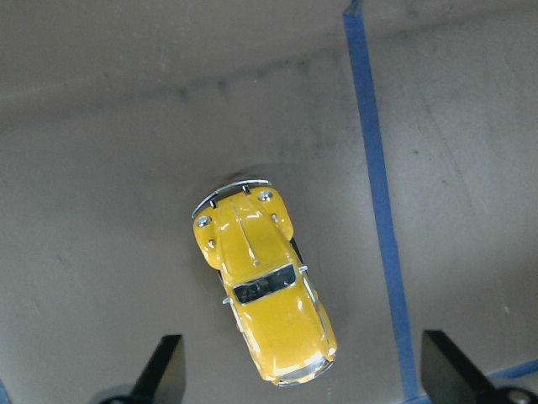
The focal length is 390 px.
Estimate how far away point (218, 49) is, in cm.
18.9
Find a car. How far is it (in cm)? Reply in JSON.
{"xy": [241, 225], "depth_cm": 19.0}
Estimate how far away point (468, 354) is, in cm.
26.0
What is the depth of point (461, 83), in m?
0.212
